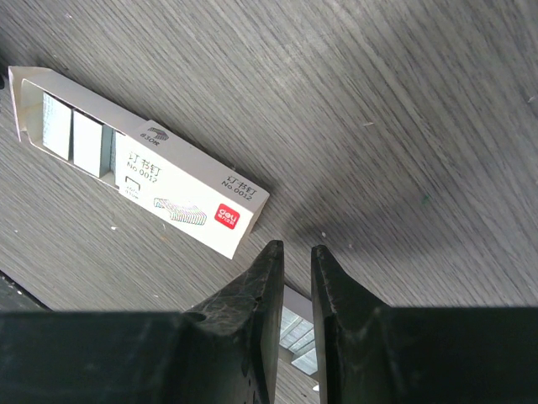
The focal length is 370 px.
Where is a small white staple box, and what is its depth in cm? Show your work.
Location: (167, 176)
Endpoints: (11, 88), (253, 224)
Span in the image = √((253 − 11)² + (224 − 88)²) = 278 px
Real span ≈ 10.2 cm
Distance from the camera = focal length × real span / span in the image = 370 × 10.2 / 278 = 13.6 cm
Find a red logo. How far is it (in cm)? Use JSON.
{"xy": [227, 216], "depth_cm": 12.8}
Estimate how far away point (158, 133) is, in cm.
13.3
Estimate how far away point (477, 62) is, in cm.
10.0
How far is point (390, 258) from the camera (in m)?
0.148
